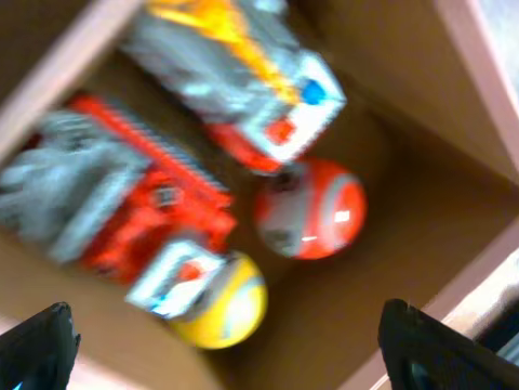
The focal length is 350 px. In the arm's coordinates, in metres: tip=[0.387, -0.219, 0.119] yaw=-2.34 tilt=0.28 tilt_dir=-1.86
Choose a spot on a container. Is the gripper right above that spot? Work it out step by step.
Container: pixel (505, 129)
Spot straight below the gripper: (199, 241)
Gap right in the image ≈ 0.124 m
Gap up in the image ≈ 0.044 m
Image right, in the arm's axes = (cos(yaw), sin(yaw)) = (cos(-2.34), sin(-2.34)) = (-0.696, -0.718)
Image up, in the arm's axes = (-sin(yaw), cos(yaw)) = (0.718, -0.696)
Move = gap right * image right + gap up * image up = 0.124 * (-0.696, -0.718) + 0.044 * (0.718, -0.696) = (-0.055, -0.120) m
New position = tip + move = (0.387, -0.219) + (-0.055, -0.120) = (0.332, -0.339) m
Distance to move = sqrt((-0.055)^2 + (-0.120)^2) = 0.132 m
Lined up (within 0.02 m)? 0.132 >= 0.02, so no
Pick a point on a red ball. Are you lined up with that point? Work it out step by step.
Red ball: pixel (310, 211)
Spot straight below the gripper: (199, 241)
Gap right in the image ≈ 0.062 m
Gap up in the image ≈ -0.002 m
Image right, in the arm's axes = (cos(yaw), sin(yaw)) = (cos(-2.34), sin(-2.34)) = (-0.696, -0.718)
Image up, in the arm's axes = (-sin(yaw), cos(yaw)) = (0.718, -0.696)
Move = gap right * image right + gap up * image up = 0.062 * (-0.696, -0.718) + (-0.002) * (0.718, -0.696) = (-0.045, -0.043) m
New position = tip + move = (0.387, -0.219) + (-0.045, -0.043) = (0.342, -0.262) m
Distance to move = sqrt((-0.045)^2 + (-0.043)^2) = 0.062 m
Lined up (within 0.02 m)? 0.062 >= 0.02, so no
